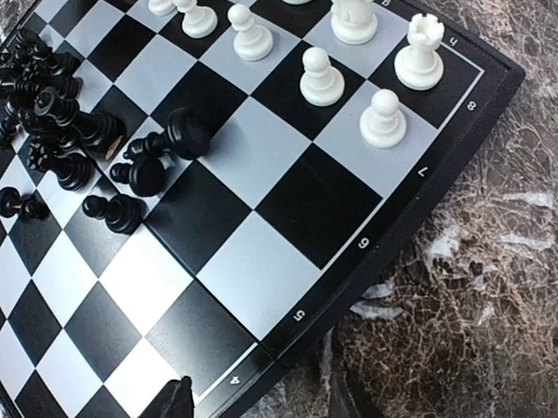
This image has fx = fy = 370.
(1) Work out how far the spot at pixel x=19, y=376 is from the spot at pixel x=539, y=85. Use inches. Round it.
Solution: 11 in
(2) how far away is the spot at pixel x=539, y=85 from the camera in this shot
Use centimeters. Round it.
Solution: 13 cm
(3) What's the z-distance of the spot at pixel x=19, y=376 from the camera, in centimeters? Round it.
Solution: 14 cm
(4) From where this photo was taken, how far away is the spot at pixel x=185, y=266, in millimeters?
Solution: 130 mm
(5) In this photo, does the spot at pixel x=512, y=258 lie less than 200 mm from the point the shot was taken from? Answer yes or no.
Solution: yes
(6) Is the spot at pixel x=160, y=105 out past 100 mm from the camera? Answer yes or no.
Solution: yes
